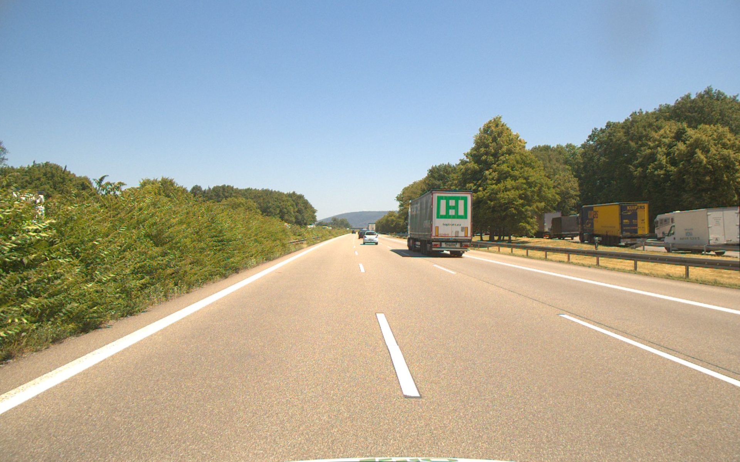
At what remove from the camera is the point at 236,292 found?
50.5 ft

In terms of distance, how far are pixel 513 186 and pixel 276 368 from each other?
73.0m

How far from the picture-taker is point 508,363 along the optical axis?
7379mm

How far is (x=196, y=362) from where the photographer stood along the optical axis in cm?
723

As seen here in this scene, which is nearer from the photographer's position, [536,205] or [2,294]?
[2,294]

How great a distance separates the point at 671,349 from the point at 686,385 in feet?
6.79

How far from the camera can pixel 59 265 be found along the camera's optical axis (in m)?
9.10

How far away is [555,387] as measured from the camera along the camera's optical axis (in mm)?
6260

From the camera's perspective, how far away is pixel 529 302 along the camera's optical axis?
1378cm

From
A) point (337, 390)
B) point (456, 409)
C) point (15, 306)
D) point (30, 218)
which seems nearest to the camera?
point (456, 409)

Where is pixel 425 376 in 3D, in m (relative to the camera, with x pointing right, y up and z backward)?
(0.53, -1.52, -6.63)

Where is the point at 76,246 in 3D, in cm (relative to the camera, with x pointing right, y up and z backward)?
(-488, -30, -1013)

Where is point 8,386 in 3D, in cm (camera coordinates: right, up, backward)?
(-357, -148, -604)

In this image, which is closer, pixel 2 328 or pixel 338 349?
pixel 2 328

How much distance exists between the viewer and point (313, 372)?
269 inches

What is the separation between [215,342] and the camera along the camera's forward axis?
8.57 metres

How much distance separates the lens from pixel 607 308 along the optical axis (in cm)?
1285

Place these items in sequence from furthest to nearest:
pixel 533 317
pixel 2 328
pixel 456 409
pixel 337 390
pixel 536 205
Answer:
pixel 536 205
pixel 533 317
pixel 2 328
pixel 337 390
pixel 456 409

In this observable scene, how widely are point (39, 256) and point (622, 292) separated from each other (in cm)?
1381

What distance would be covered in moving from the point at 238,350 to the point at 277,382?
1.77 m

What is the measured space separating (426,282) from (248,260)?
712 centimetres

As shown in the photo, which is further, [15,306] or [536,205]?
[536,205]

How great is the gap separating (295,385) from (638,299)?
10.9 metres
